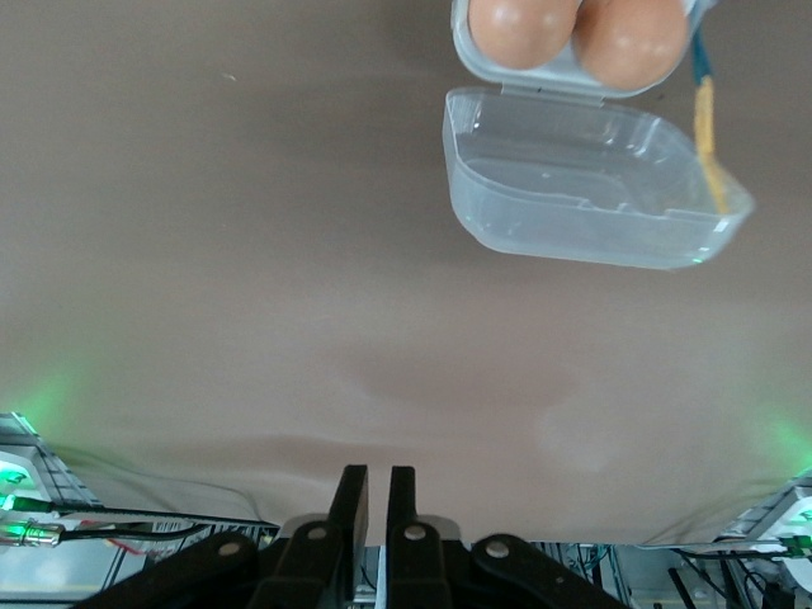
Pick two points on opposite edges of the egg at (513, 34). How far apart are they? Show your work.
True size ≈ 4.0 cm
Opposite edges: (471, 34), (570, 34)
Size in pixels = 570 − 471 = 99 px
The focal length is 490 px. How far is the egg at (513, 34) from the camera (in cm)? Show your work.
Distance from the camera = focal length × true size / size in pixels = 490 × 4.0 / 99 = 19.8 cm
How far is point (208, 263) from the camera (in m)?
0.337
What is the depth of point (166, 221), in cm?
31.2
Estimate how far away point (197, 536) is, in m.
0.656
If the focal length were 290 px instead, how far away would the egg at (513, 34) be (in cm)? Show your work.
Distance from the camera = focal length × true size / size in pixels = 290 × 4.0 / 99 = 11.7 cm
